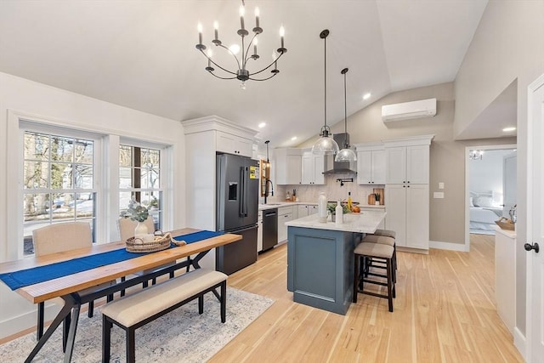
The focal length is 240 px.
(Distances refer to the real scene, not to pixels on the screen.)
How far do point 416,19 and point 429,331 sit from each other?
3.69 meters

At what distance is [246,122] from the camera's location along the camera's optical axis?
462 centimetres

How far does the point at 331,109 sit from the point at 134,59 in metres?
4.02

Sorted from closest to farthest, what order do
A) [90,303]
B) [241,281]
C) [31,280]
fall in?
[31,280] < [90,303] < [241,281]

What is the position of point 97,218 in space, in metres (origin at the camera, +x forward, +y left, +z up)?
(2.97, 2.13, -0.45)

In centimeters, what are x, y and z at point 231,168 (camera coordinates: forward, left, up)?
(368, 61, 19)

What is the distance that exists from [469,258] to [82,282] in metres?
5.76

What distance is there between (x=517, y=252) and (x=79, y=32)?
4.18 m

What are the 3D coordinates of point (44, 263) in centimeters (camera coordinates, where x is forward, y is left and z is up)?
(184, 172, -62)

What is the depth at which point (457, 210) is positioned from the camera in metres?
5.02

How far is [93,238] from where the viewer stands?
2986 mm

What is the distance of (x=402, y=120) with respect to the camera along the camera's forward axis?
5.49 metres

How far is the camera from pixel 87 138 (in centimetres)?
288

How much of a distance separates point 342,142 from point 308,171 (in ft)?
3.63

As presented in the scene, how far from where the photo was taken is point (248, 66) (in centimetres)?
335

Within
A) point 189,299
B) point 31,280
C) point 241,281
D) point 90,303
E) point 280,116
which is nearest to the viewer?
point 31,280

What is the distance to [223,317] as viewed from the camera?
2.39 m

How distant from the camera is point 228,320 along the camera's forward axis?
2.45 meters

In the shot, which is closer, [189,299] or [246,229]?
[189,299]

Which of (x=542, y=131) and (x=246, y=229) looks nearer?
(x=542, y=131)

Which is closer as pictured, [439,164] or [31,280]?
[31,280]

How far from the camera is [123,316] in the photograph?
1662 mm

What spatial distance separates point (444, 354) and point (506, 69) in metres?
2.66
